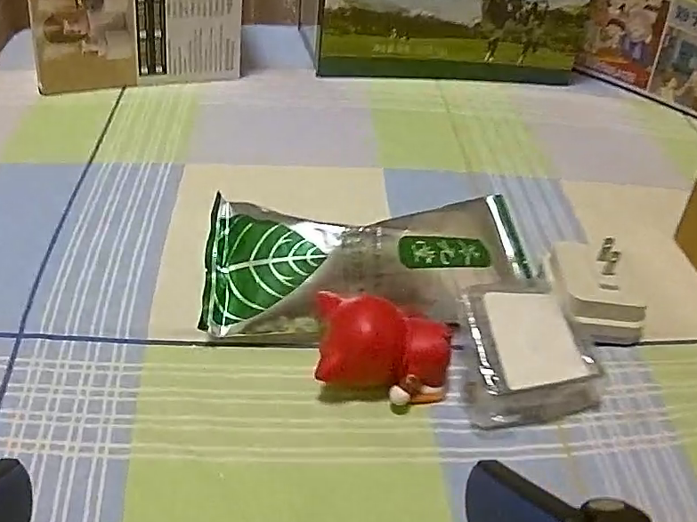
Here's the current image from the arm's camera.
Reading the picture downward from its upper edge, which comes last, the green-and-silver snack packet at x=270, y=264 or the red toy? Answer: the red toy
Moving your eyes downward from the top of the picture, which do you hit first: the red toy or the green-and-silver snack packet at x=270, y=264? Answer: the green-and-silver snack packet
